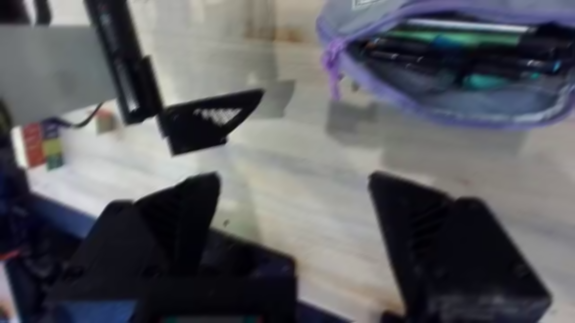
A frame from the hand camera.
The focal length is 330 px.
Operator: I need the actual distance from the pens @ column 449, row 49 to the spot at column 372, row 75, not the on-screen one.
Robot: 0.073 m
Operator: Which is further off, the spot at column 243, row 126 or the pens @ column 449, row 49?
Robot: the spot at column 243, row 126
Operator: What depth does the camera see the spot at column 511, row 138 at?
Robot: 0.312 m
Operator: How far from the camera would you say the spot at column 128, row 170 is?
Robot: 0.564 m
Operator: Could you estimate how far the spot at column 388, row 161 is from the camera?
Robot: 0.369 m
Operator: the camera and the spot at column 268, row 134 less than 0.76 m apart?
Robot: yes
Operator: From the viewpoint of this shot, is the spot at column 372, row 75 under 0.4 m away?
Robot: yes
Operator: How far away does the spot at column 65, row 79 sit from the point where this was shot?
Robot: 0.212 m
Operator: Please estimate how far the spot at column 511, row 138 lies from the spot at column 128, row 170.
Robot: 0.551 m
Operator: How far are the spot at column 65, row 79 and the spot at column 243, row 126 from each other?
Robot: 0.239 m
